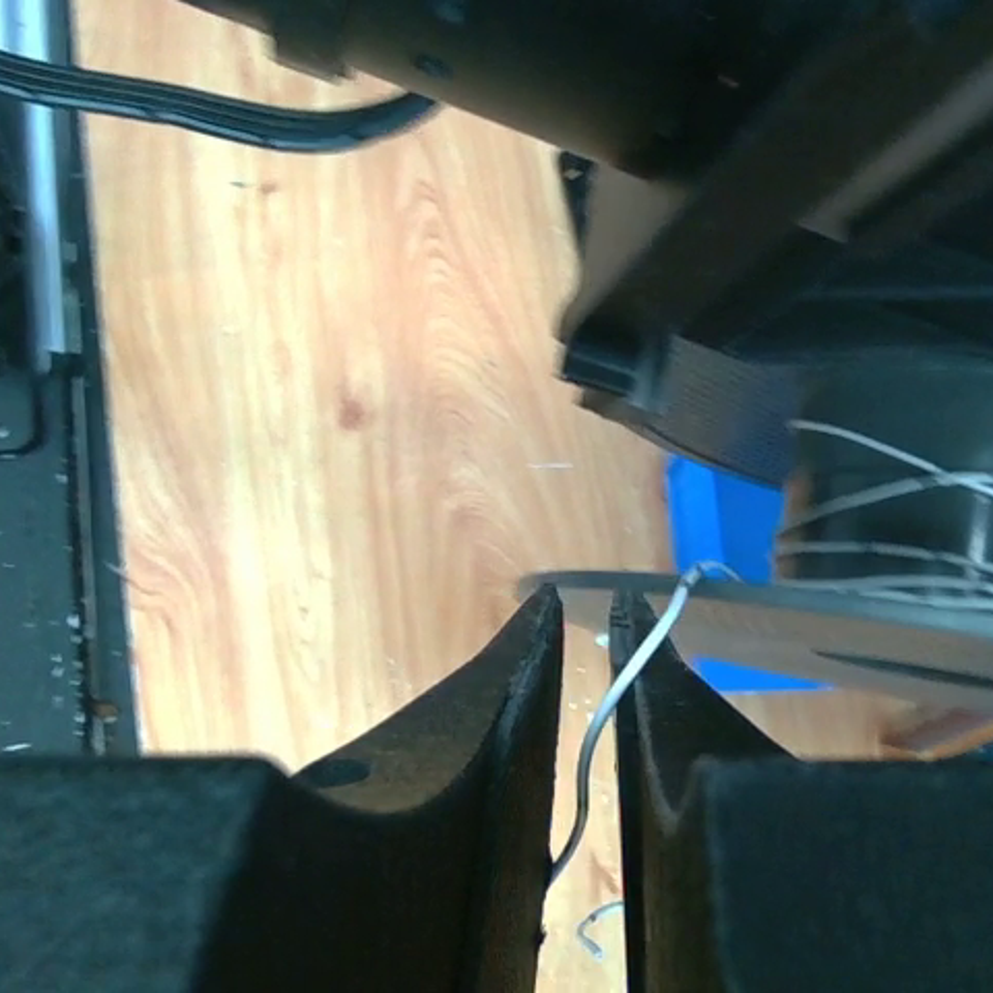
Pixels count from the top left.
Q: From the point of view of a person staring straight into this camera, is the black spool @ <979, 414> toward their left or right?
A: left
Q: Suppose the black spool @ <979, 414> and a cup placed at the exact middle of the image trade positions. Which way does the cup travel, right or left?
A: right
